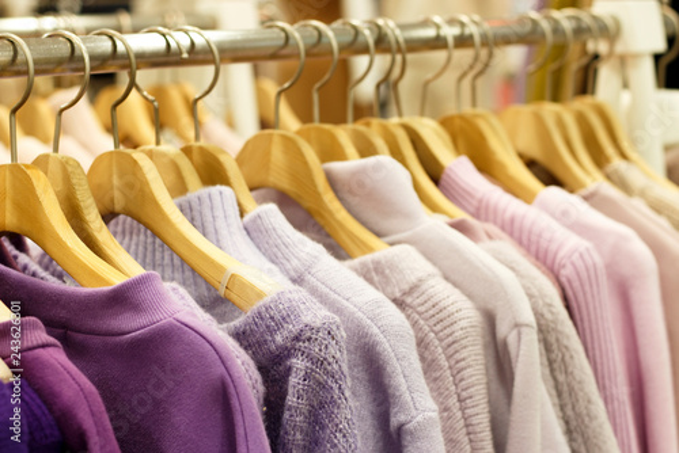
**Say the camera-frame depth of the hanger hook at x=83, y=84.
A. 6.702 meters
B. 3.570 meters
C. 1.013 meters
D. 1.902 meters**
C.

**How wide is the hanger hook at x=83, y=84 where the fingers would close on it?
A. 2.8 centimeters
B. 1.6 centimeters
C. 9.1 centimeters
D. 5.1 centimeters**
D.

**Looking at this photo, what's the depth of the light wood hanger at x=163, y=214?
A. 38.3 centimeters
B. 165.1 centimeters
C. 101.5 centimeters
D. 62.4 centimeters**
C.

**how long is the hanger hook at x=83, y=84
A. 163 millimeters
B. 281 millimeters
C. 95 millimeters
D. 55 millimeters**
C.

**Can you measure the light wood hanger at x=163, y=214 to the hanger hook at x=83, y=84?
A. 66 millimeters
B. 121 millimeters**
B.

